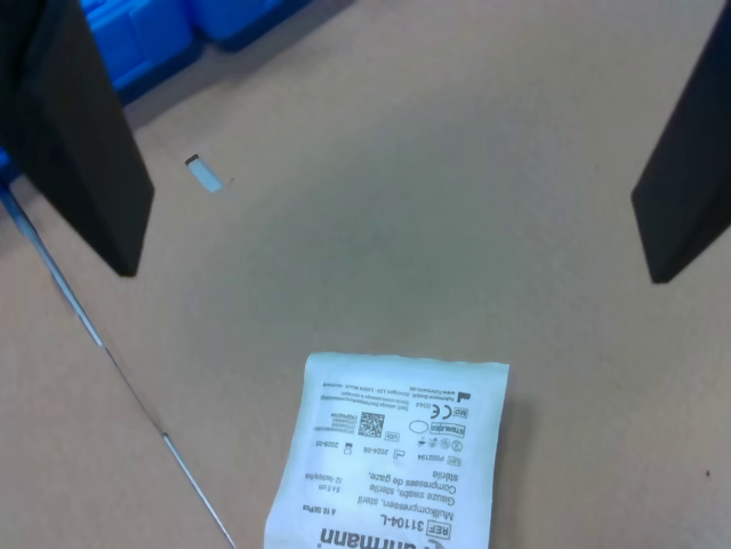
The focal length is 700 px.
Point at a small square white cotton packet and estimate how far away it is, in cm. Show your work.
Pixel: (390, 469)
Edges: (291, 449), (493, 463)
Apparent span = √((493 − 291)² + (463 − 449)²) = 202 px
True span ≈ 6.8 cm
Distance from the camera = focal length × true span ÷ apparent span = 700 × 6.8 ÷ 202 = 23.6 cm
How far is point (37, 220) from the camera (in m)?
0.339
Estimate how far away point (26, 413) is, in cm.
28.7
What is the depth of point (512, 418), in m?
0.264
